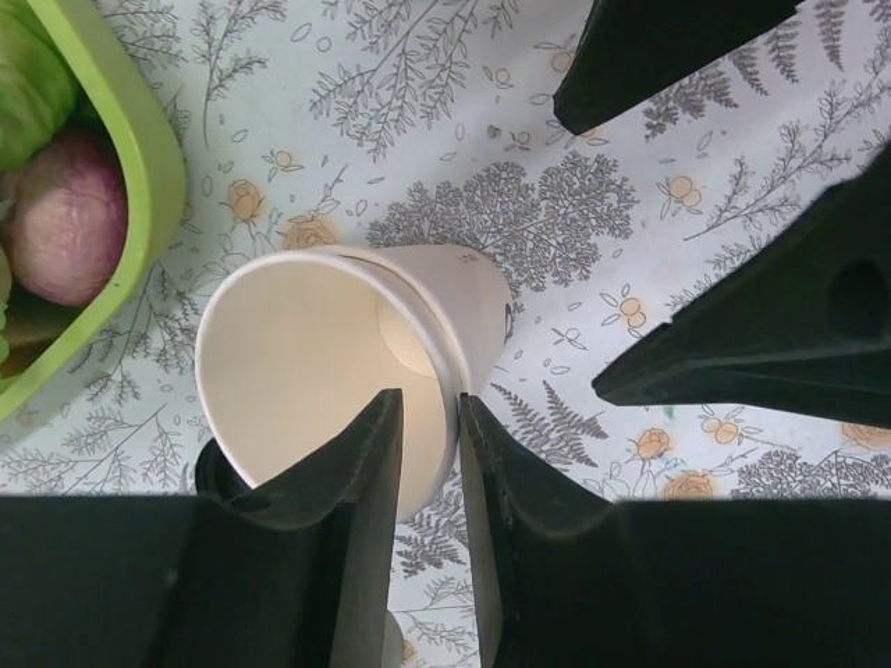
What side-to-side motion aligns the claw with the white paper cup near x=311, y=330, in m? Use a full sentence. Relative to the jaws, the side-to-side position of the white paper cup near x=311, y=330 is 0.046 m to the left.
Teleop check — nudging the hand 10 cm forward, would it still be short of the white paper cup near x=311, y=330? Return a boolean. False
